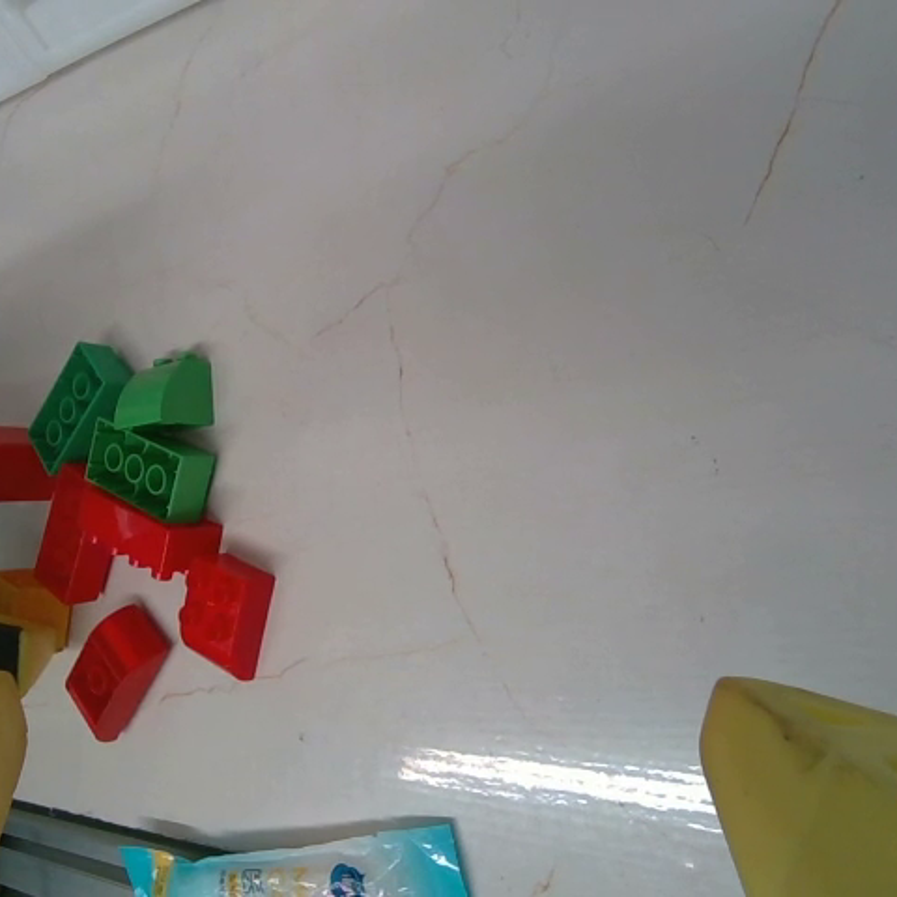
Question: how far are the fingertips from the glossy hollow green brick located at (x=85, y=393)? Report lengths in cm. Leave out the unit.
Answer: 30.6

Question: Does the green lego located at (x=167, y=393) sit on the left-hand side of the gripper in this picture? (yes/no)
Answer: yes

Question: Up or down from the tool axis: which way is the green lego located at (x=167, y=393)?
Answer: down

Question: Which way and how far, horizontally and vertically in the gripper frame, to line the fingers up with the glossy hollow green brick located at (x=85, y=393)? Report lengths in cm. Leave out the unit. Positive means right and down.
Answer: [-13.7, 6.6]

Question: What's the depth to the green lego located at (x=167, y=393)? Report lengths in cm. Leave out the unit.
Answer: 31.4

